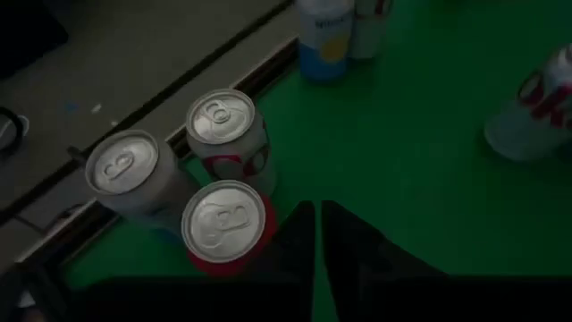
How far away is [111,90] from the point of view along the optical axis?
1.670 metres

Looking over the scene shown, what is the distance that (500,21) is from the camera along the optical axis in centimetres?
43.0

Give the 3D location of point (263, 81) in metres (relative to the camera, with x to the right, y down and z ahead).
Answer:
(-0.034, -0.112, 0.396)

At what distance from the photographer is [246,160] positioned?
0.232 meters

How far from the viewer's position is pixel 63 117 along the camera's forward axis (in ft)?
5.245

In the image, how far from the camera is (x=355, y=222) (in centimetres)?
8.5

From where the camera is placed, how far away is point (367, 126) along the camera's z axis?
0.356 meters

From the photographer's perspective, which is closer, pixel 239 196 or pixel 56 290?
pixel 239 196

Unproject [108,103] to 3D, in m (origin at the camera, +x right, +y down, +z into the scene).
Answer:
(-1.013, -0.343, 1.620)

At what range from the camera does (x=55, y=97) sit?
1677 millimetres

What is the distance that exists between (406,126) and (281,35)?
5.274 ft

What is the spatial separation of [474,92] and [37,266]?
0.537 m

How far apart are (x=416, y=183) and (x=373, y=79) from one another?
0.160 metres

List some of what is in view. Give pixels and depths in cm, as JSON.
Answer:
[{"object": "red can", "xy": [222, 224], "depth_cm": 18.4}]

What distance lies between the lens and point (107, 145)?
217 millimetres

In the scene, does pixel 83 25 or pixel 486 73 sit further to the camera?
pixel 83 25

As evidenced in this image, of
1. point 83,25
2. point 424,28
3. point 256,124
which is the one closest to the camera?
point 256,124

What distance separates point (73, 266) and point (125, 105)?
5.039ft
